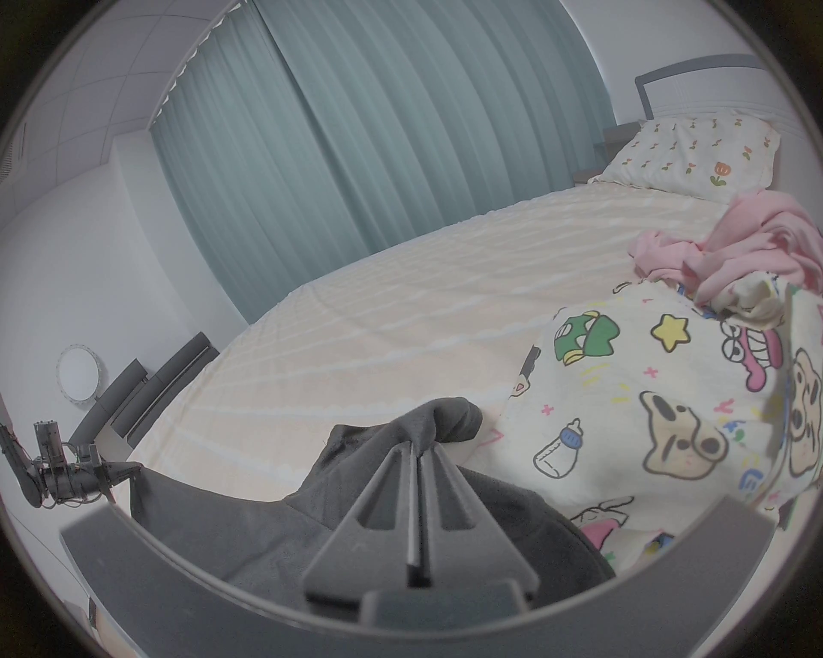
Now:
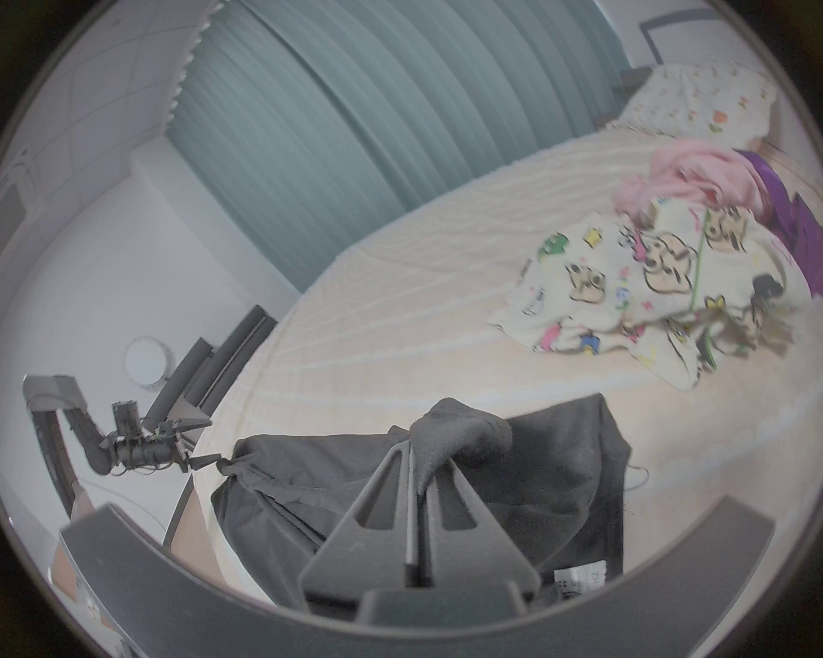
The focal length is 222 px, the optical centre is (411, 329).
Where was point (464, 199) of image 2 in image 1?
[432, 246]
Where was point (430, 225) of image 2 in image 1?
[389, 271]
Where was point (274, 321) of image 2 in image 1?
[216, 353]
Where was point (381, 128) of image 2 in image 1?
[356, 162]
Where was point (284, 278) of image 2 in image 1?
[235, 307]
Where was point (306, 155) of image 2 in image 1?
[276, 178]
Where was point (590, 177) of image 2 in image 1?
[587, 230]
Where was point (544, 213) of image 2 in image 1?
[537, 270]
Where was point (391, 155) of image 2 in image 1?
[362, 192]
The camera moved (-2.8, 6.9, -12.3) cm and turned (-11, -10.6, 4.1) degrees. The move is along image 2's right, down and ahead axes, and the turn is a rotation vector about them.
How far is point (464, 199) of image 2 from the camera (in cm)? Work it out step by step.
Match in image 1: (432, 246)
Lens distortion: too large to triangulate
Depth: about 70.2 cm
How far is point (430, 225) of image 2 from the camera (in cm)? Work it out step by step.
Match in image 1: (389, 271)
Lens distortion: small
Corrected for the turn = (389, 271) rotated by (11, 10.6, -4.1) degrees = (424, 223)
Shift in x = 424 - 430 = -6 px, too small to triangulate
Depth: about 69.2 cm
